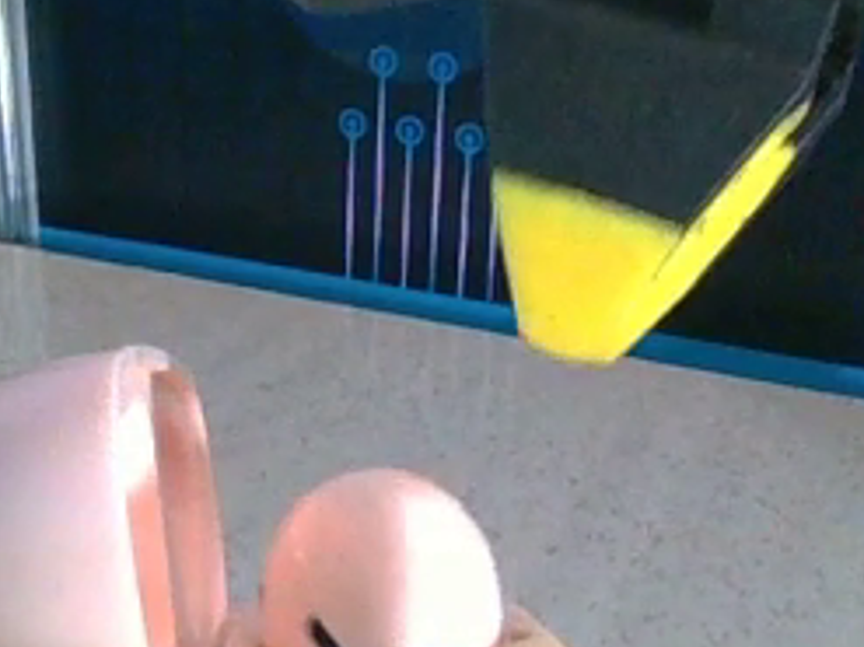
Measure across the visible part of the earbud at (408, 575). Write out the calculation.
Actual span ≈ 1.2 cm
Endpoints: (264, 575), (494, 575)
Span in pixels = 494 − 264 = 230 px
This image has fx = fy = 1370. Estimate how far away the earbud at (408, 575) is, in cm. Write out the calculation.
Depth = focal length × actual span ÷ span in pixels = 1370 × 1.2 ÷ 230 = 7.1 cm
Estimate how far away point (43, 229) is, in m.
0.921
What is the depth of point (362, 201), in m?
0.820
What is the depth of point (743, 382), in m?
0.688
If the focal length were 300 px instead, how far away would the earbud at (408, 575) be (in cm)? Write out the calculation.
Depth = focal length × actual span ÷ span in pixels = 300 × 1.2 ÷ 230 = 1.6 cm
